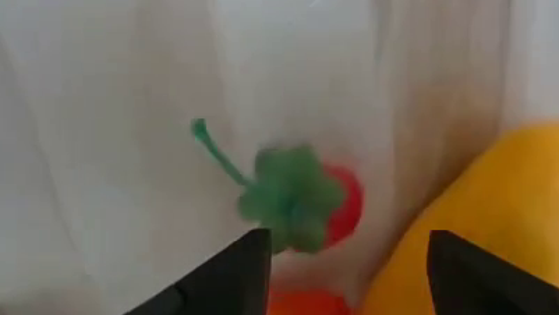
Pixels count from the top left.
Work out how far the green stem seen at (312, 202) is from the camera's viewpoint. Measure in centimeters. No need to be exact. roughly 11 centimeters
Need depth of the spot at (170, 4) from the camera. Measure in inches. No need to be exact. roughly 4 inches
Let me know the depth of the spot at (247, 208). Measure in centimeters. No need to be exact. roughly 12 centimeters
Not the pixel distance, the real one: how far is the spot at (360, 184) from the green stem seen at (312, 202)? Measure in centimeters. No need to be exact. roughly 2 centimeters
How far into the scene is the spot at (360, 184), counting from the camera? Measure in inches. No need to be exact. roughly 5 inches
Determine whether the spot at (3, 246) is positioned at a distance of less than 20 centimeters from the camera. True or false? true
